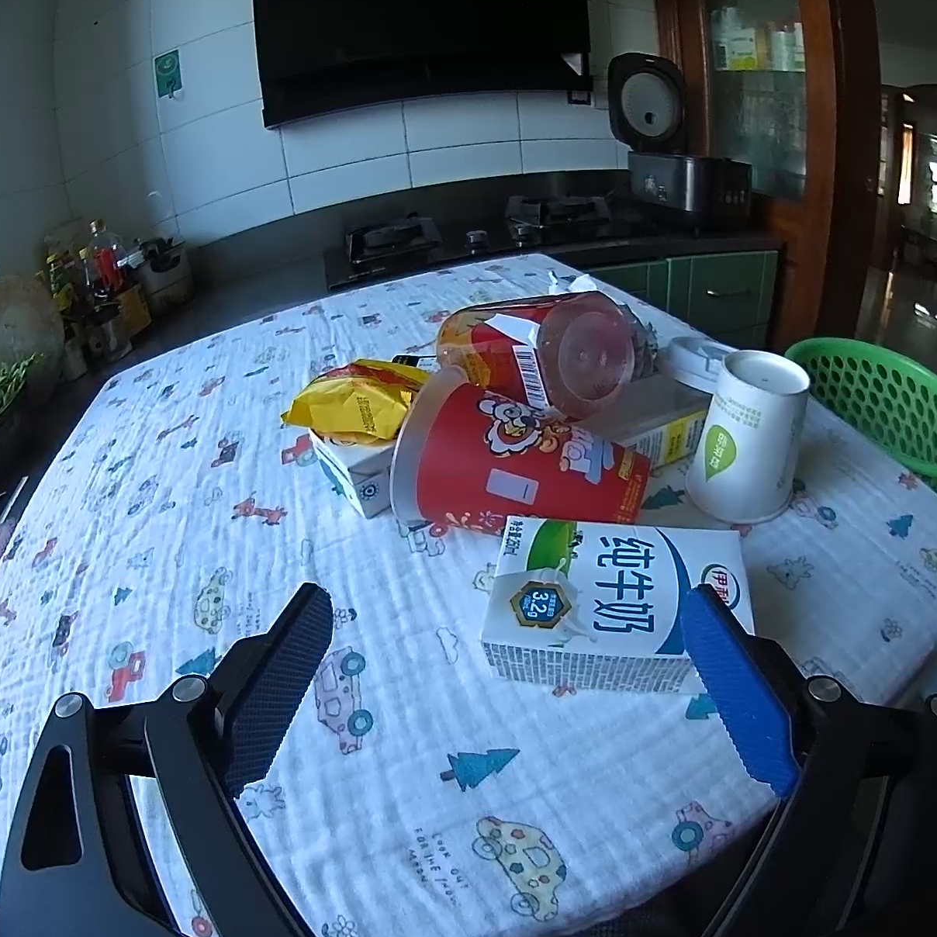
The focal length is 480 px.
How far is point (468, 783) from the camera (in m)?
0.159
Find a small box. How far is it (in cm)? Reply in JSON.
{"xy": [358, 471], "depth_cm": 26.8}
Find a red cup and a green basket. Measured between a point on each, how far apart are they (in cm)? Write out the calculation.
Red cup: pixel (479, 457), depth ≈ 22.1 cm
Green basket: pixel (884, 393), depth ≈ 48.3 cm
Offset in the image plane ≈ 51.7 cm
Depth offset = 48.3 - 22.1 = 26.2 cm
Total distance = √(offset in the image plane² + depth offset²) = √(51.7² + 26.2²) = 58.0 cm
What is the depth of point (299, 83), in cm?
81.5
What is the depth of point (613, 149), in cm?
125.2
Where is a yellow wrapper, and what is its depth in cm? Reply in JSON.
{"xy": [363, 397], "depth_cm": 25.8}
